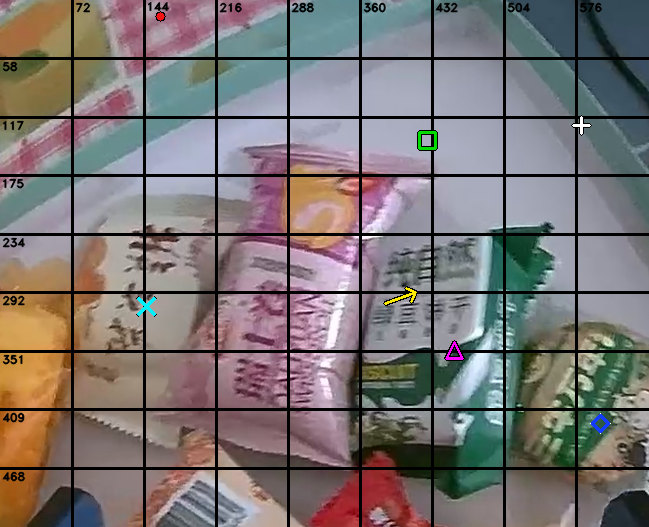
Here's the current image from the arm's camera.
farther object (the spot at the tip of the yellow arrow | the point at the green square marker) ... the point at the green square marker
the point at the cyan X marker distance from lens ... 20 centimeters
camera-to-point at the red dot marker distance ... 29 centimeters
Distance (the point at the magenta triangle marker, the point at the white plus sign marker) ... 11 centimeters
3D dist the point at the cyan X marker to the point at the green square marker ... 12 centimeters
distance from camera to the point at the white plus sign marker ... 21 centimeters
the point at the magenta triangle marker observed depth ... 16 centimeters
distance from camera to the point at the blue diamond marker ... 16 centimeters
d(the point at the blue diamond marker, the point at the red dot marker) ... 28 centimeters
